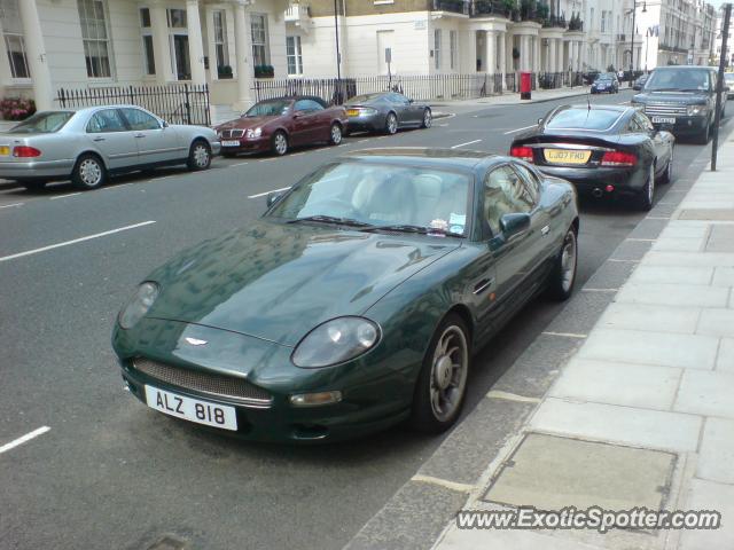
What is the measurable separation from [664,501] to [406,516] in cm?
109

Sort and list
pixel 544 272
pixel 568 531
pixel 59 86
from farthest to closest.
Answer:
pixel 59 86 → pixel 544 272 → pixel 568 531

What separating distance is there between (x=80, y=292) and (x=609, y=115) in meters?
7.56

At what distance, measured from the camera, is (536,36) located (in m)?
59.6

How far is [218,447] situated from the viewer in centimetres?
378

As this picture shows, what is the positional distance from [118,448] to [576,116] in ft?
28.4

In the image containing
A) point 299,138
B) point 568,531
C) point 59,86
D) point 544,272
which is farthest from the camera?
point 59,86

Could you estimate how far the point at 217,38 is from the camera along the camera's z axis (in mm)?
29031

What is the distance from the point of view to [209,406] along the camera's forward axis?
135 inches

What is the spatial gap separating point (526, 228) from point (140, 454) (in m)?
2.79

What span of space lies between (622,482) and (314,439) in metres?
1.40

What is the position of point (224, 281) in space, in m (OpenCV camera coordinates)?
(-0.77, 0.03, 3.96)

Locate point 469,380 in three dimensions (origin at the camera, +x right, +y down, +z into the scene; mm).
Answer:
(664, 686, 4742)

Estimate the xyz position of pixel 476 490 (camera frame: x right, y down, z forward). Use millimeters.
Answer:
(487, 962, 3262)

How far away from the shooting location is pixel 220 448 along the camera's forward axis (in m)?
3.77

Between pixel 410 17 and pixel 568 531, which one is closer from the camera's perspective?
pixel 568 531

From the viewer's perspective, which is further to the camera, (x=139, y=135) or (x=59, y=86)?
(x=59, y=86)

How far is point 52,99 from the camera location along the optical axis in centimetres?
1978

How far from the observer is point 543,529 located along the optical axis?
2951 mm

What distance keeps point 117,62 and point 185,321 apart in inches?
932

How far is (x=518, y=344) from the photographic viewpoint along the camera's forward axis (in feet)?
17.7

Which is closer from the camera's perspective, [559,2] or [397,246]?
[397,246]

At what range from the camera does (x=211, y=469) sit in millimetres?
3586
